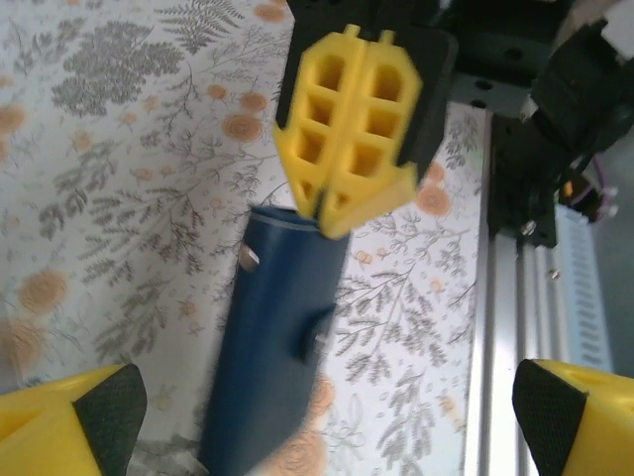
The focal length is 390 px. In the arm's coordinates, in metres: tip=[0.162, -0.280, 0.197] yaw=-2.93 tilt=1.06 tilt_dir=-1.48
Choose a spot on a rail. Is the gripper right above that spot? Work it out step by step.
Rail: at (499, 327)
Spot straight below the gripper: (287, 427)
Gap right in the picture ~ 0.189 m
Gap up in the picture ~ 0.095 m
Picture right, in the arm's axes = (cos(yaw), sin(yaw)) = (cos(-2.93), sin(-2.93)) = (-0.978, -0.210)
Picture up, in the arm's axes = (-sin(yaw), cos(yaw)) = (0.210, -0.978)
Move = gap right * picture right + gap up * picture up = 0.189 * (-0.978, -0.210) + 0.095 * (0.210, -0.978) = (-0.165, -0.133) m
Target = tip + move = (0.162, -0.280) + (-0.165, -0.133) = (-0.003, -0.413) m
Length of the move = sqrt((-0.165)**2 + (-0.133)**2) = 0.212 m
Lined up (within 0.02 m)? 0.212 >= 0.02, so no
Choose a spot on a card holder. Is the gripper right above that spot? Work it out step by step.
Card holder: at (276, 337)
Spot straight below the gripper: (287, 427)
Gap right in the picture ~ -0.011 m
Gap up in the picture ~ 0.022 m
Picture right, in the arm's axes = (cos(yaw), sin(yaw)) = (cos(-2.93), sin(-2.93)) = (-0.978, -0.210)
Picture up, in the arm's axes = (-sin(yaw), cos(yaw)) = (0.210, -0.978)
Move = gap right * picture right + gap up * picture up = -0.011 * (-0.978, -0.210) + 0.022 * (0.210, -0.978) = (0.015, -0.019) m
Target = tip + move = (0.162, -0.280) + (0.015, -0.019) = (0.177, -0.299) m
Length of the move = sqrt(0.015**2 + (-0.019)**2) = 0.024 m
Lined up (within 0.02 m)? 0.024 >= 0.02, so no
